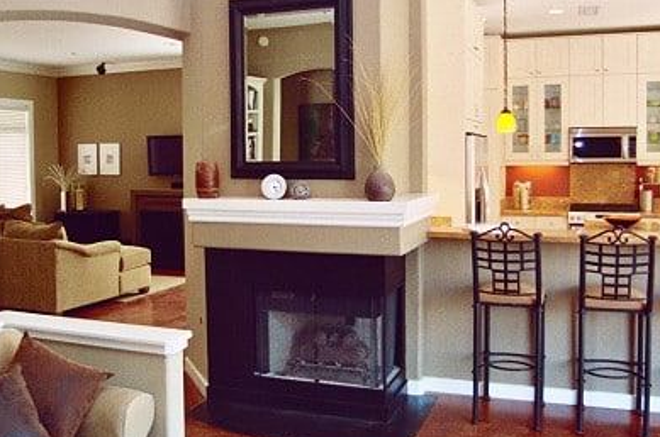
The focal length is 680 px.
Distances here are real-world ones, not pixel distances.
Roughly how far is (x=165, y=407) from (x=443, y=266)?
2.20 m

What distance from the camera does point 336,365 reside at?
416 centimetres

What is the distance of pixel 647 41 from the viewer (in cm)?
716

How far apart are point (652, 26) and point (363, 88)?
4.88 meters

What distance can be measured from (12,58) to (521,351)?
8.10m

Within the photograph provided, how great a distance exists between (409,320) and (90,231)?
260 inches

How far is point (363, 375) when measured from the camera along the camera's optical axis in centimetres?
409

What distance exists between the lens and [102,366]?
9.83 ft

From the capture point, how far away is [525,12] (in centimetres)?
659

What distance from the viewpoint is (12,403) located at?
2481 mm

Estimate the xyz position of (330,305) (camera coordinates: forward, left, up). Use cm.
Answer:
(402, 0, -51)

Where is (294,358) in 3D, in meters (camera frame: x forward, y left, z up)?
(4.22, 0.22, -0.85)

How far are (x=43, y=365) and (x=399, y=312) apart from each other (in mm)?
2306

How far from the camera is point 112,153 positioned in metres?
10.1

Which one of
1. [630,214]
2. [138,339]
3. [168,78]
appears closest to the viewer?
[138,339]

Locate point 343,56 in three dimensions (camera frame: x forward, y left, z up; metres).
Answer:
(3.91, -0.08, 0.95)

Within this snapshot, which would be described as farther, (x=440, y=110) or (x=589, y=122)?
(x=589, y=122)

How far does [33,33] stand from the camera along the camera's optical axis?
744 centimetres

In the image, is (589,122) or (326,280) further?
(589,122)

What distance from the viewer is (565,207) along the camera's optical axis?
25.1ft

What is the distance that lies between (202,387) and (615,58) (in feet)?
18.2

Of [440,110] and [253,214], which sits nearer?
[253,214]

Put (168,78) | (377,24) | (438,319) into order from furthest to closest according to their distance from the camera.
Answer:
(168,78)
(438,319)
(377,24)
